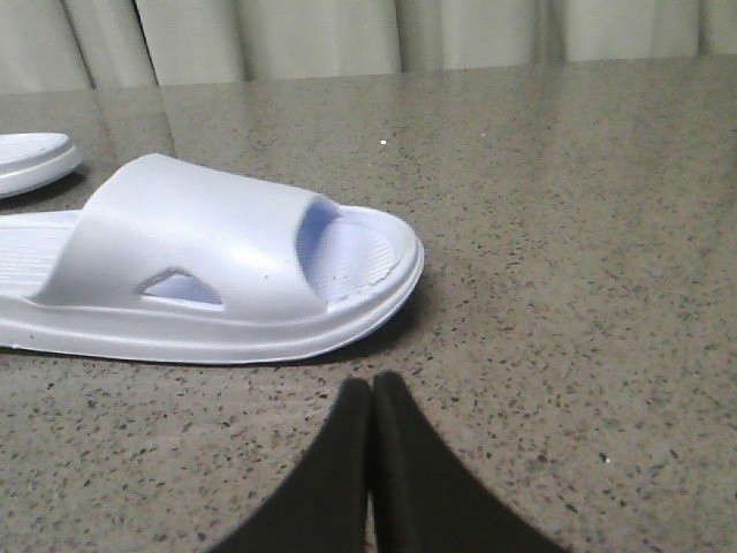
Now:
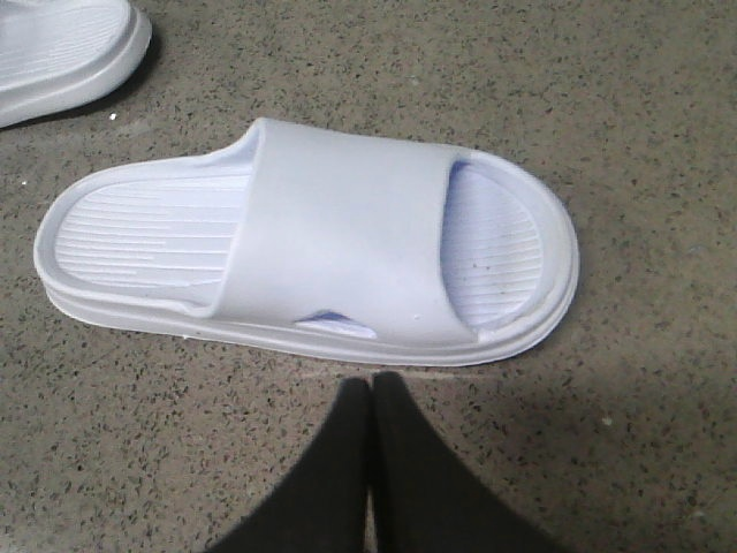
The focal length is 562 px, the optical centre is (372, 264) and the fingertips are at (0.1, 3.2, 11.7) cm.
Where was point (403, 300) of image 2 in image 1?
[255, 261]
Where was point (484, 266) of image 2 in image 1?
[342, 277]
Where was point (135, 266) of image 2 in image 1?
out of view
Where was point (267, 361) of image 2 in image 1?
[101, 370]
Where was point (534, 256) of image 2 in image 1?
[386, 261]
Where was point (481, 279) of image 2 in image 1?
[339, 284]
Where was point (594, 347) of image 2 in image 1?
[444, 346]
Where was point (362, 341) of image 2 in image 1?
[208, 319]
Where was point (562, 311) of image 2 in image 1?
[409, 288]
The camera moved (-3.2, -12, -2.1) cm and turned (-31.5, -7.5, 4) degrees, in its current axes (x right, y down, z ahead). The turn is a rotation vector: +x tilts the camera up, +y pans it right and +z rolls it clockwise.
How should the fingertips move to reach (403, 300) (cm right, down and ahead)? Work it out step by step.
Same point in image 1: (255, 261)
Lens distortion: small
With the camera's turn undone = (255, 261) rotated by (31.5, 7.5, -4) degrees = (307, -73)
Parallax in y = -73 - 300 = -373 px
Pixels from centre = -73 - 264 = -337 px
Depth = (focal length * move down - pixels from centre * move ahead) / parallax = (562 * (-12) - (-337) * (-2.1)) / (-373) = (-6744 - 707.7) / (-373) = -7451.7 / (-373) = 20.0 cm
Right of the camera = (x - centre x) * depth / focal length = (403 - 372) * 20.0 / 562 = 1.1 cm
Down from the camera = (y - centre y) * depth / focal length = (300 - 264) * 20.0 / 562 = 1.3 cm
From the fingertips = (right, down, depth) - fingertips = (1.1, 1.3, 20.0) - (0.1, 3.2, 11.7) = (1.0, -1.9, 8.3) cm
Between the fingers? no
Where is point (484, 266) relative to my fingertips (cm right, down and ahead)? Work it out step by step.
Same point in image 1: (342, 277)
Lens distortion: small
With the camera's turn undone = (342, 277) rotated by (31.5, 7.5, -4) degrees = (408, -64)
Parallax in y = -64 - 266 = -330 px
Pixels from centre = -64 - 264 = -328 px
Depth = (focal length * move down - pixels from centre * move ahead) / parallax = (562 * (-12) - (-328) * (-2.1)) / (-330) = (-6744 - 688.8) / (-330) = -7432.8 / (-330) = 22.5 cm
Right of the camera = (x - centre x) * depth / focal length = (484 - 372) * 22.5 / 562 = 4.5 cm
Down from the camera = (y - centre y) * depth / focal length = (266 - 264) * 22.5 / 562 = 0.1 cm
From the fingertips = (right, down, depth) - fingertips = (4.5, 0.1, 22.5) - (0.1, 3.2, 11.7) = (4.4, -3.1, 10.8) cm
Between the fingers? no
